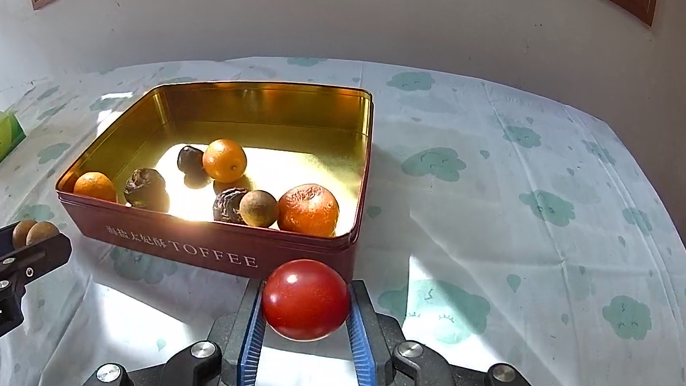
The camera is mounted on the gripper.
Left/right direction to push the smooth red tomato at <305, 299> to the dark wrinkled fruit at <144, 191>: left.
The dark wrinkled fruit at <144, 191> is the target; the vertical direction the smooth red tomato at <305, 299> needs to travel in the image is up.
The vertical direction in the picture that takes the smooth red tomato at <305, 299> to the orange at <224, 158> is up.
